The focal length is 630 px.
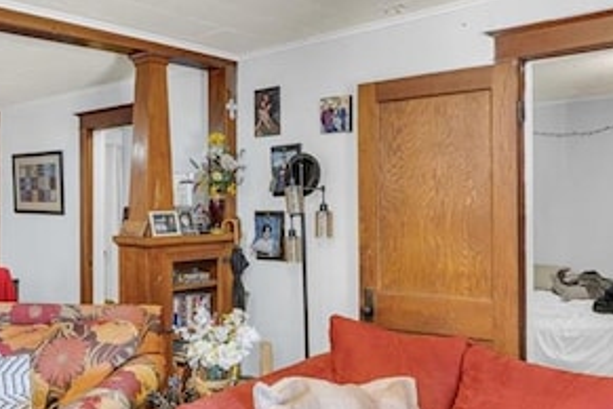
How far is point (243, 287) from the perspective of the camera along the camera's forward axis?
434 cm

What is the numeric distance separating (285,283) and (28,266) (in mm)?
3163

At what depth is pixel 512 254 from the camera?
10.8 feet

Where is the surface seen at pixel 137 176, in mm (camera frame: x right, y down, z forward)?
(-1115, -184, 4042)

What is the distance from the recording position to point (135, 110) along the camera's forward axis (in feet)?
13.2

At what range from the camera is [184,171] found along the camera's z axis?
4583 millimetres

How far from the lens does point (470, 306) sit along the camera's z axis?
3383mm

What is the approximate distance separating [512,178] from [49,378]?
7.90ft

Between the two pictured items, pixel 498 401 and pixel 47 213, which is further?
pixel 47 213

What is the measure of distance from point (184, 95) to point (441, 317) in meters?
2.46

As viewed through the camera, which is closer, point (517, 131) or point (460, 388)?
point (460, 388)

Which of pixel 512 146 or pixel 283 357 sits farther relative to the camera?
pixel 283 357

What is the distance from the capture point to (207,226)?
4312mm

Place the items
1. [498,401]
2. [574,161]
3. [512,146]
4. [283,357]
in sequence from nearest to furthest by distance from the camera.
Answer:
[498,401] < [512,146] < [283,357] < [574,161]

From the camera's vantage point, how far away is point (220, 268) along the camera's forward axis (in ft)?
14.0

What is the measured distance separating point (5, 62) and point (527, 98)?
3.49 metres

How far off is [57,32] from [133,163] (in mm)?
996

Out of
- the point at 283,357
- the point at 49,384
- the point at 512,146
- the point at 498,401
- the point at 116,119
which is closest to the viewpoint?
the point at 498,401

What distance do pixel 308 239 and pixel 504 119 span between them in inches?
55.0

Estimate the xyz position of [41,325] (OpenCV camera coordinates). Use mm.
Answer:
(-1261, 574, 2841)

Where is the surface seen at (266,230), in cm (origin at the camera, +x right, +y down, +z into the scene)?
(-29, 18, 426)

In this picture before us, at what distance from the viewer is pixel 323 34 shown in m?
4.02

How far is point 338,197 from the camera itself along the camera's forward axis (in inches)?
156
